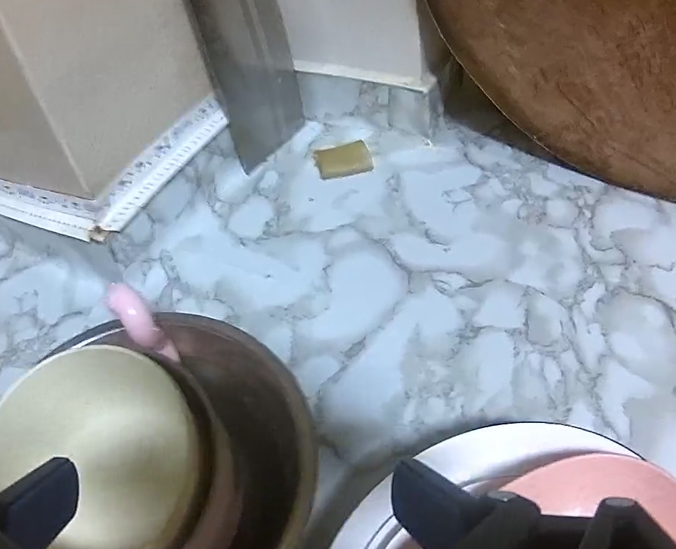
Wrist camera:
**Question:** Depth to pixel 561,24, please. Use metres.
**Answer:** 0.347 meters

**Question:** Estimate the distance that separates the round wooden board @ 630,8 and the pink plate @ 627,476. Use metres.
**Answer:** 0.300 meters

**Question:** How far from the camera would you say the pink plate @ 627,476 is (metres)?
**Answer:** 0.225 meters

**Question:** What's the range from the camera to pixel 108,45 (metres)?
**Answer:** 0.323 meters

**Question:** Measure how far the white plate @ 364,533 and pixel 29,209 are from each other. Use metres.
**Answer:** 0.351 meters

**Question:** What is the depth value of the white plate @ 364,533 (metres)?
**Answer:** 0.237 meters

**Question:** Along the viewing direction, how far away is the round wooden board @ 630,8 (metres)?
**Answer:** 0.311 meters

